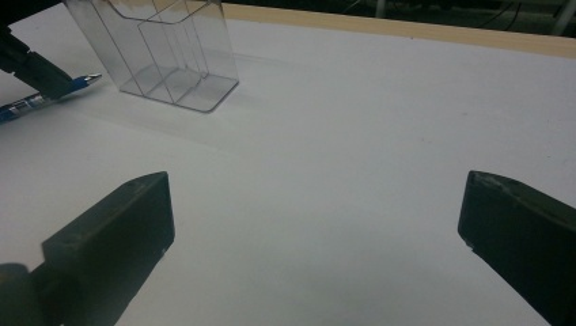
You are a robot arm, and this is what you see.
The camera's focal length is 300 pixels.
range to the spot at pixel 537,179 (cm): 20
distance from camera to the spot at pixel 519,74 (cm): 28
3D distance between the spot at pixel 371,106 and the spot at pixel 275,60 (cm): 13
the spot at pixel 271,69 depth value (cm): 32
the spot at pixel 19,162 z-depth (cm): 26
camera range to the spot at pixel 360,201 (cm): 20
